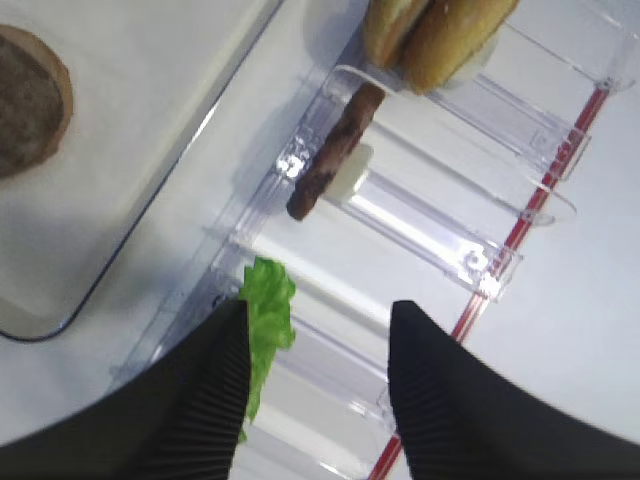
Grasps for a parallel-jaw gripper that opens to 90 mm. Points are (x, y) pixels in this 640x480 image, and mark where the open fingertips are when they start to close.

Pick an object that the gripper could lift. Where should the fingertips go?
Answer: [[304, 133], [361, 170]]

